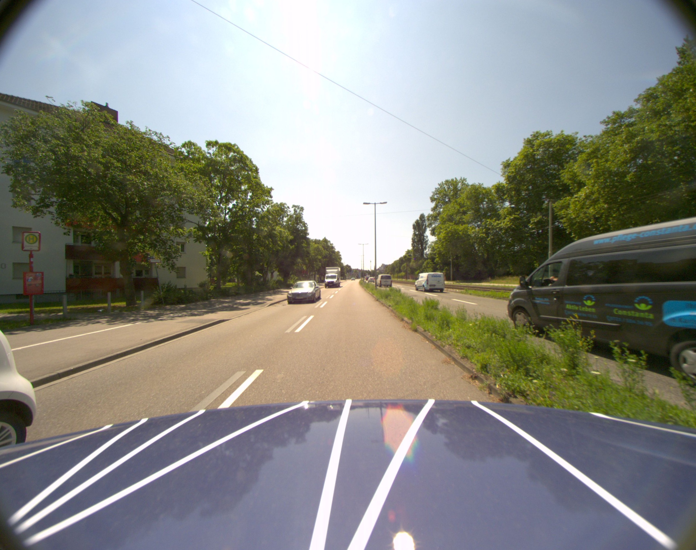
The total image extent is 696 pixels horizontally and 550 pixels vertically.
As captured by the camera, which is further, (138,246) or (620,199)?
(620,199)

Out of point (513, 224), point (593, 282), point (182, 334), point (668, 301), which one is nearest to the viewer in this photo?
point (668, 301)

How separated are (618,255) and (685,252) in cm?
80

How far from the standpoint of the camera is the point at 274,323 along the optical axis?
9.38 metres

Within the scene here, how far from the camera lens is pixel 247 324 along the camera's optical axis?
30.7 feet

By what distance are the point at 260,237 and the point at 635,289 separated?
82.9 feet

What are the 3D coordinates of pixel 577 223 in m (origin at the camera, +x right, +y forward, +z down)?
(29.63, 31.74, -6.98)

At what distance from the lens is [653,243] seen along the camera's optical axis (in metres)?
3.76

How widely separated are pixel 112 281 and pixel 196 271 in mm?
6867

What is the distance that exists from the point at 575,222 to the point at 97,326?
45154mm

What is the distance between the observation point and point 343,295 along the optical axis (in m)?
21.8

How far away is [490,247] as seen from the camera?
137 ft

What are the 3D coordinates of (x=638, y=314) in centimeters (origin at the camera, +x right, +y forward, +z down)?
(456, 385, 57)

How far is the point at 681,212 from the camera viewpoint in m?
20.3

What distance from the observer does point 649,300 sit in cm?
364

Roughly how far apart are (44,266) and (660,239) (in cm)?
3195

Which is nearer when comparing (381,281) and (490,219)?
(381,281)

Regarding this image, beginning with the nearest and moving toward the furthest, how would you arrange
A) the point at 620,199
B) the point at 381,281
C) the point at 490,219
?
the point at 620,199 < the point at 381,281 < the point at 490,219

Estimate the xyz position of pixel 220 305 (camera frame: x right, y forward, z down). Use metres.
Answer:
(-7.83, 14.89, 1.69)

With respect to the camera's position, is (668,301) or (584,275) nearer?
(668,301)

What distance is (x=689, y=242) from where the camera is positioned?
134 inches

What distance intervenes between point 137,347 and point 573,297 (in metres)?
9.98

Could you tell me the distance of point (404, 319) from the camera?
838cm
